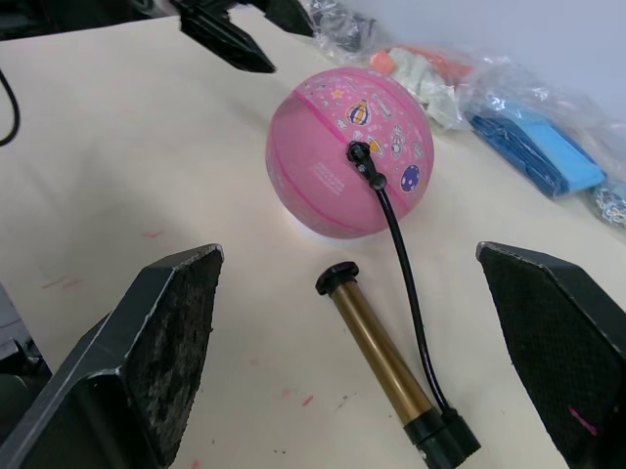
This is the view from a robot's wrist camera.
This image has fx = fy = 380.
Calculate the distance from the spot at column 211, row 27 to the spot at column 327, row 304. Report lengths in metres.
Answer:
0.260 m
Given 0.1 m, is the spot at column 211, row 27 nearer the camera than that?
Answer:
No
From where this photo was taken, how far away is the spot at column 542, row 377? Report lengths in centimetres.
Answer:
7.5 cm
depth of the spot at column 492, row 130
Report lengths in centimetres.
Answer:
62.6 cm
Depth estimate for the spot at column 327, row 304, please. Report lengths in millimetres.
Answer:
373 mm
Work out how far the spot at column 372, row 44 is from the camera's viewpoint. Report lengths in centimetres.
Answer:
74.7 cm
